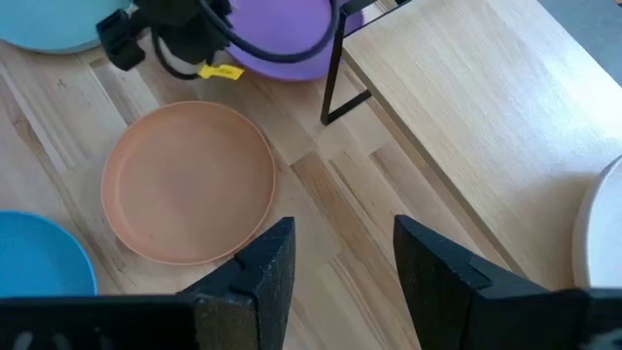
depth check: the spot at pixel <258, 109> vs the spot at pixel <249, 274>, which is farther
the spot at pixel <258, 109>
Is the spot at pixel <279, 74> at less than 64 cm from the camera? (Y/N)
Y
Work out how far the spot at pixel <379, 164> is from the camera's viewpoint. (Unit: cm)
approximately 40.0 cm
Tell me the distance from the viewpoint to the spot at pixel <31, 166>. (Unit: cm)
approximately 35.0 cm
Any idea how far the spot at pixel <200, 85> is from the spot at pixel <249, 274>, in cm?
approximately 38.4 cm
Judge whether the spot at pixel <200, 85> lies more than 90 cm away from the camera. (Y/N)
N
